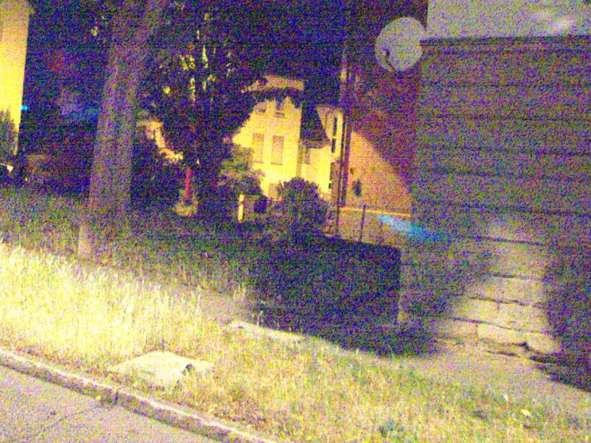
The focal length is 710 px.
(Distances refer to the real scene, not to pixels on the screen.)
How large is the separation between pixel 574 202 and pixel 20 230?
7.35 metres

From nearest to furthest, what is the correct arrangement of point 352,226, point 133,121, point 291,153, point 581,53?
point 581,53 → point 133,121 → point 352,226 → point 291,153

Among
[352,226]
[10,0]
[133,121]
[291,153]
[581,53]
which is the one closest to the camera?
[581,53]

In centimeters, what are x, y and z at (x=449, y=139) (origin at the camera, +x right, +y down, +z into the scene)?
(150, -80, 754)

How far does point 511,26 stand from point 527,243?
204 centimetres

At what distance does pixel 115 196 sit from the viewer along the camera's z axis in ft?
38.3

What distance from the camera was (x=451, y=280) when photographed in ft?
24.6

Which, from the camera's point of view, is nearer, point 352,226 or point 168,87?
point 168,87

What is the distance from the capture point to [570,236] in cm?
722

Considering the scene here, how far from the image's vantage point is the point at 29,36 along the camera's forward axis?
35951 mm

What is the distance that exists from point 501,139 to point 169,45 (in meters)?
6.57

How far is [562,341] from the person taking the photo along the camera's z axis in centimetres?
719

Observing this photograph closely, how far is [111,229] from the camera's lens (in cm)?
1133

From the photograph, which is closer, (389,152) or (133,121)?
(133,121)

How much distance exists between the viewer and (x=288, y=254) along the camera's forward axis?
43.1 feet

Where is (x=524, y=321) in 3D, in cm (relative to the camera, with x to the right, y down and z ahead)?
(208, 89, 730)

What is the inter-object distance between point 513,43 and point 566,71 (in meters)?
0.53

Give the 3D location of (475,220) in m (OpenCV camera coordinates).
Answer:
(1.72, -0.02, 7.48)

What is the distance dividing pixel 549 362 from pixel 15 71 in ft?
111

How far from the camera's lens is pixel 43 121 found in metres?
50.4

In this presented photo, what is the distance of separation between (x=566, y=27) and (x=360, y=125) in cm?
1542

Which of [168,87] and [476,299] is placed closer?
[476,299]

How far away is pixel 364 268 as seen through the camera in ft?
38.5
